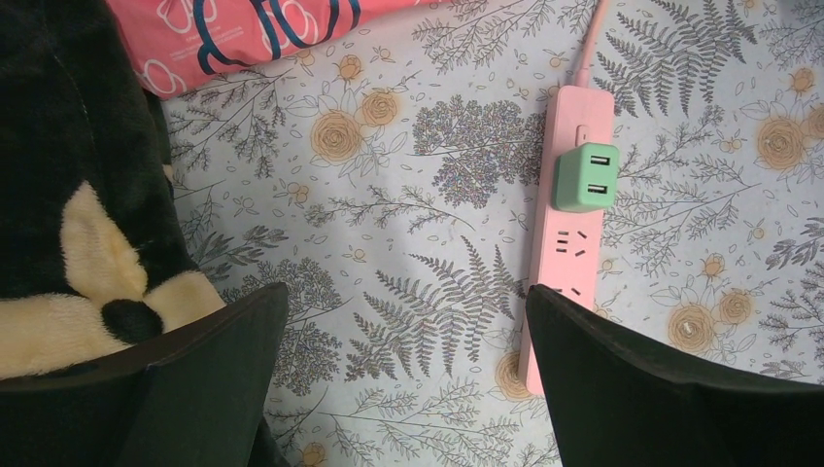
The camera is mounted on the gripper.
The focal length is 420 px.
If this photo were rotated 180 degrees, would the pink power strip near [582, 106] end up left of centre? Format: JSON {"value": "yes"}
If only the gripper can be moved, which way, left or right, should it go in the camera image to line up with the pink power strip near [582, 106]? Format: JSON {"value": "right"}
